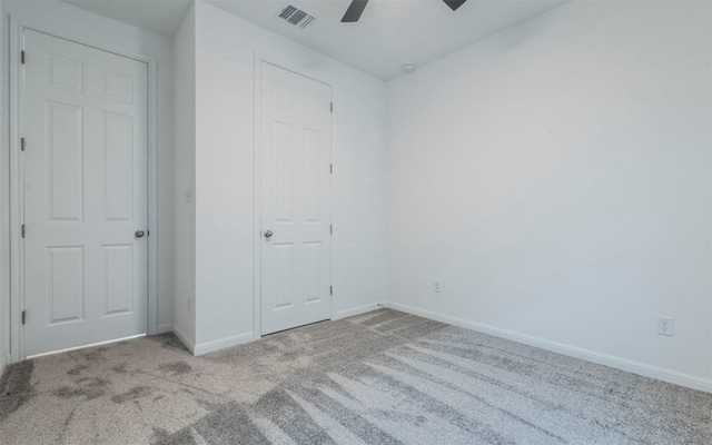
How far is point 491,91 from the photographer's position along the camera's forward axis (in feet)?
10.0

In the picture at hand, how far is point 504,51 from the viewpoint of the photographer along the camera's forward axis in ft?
9.69

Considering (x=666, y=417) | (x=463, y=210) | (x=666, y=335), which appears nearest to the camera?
(x=666, y=417)

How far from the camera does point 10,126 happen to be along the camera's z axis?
93.7 inches

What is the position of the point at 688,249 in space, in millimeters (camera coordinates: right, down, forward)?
(2107, 173, 2096)

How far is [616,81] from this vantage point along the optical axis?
2.36 m

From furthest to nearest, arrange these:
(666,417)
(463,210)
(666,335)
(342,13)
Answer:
(463,210) > (342,13) > (666,335) > (666,417)

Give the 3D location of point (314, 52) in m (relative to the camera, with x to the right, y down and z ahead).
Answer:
(-0.42, -1.71, 3.33)

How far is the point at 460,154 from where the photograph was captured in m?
3.29

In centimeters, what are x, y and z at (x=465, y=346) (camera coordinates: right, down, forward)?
(91, 103, 274)

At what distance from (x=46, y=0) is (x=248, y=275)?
2.59m

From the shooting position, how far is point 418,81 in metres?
3.67

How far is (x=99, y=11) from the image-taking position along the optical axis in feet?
8.77

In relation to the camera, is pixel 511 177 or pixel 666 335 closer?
pixel 666 335

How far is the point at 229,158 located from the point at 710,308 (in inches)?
137

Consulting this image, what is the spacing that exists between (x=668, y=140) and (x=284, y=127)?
9.55ft

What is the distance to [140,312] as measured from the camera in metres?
2.94

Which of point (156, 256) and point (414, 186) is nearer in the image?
point (156, 256)

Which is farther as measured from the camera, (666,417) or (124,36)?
(124,36)

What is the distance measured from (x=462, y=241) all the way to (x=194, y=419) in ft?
8.49

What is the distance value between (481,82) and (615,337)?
237 centimetres

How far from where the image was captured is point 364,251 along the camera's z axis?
12.6ft

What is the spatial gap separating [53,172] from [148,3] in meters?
1.51
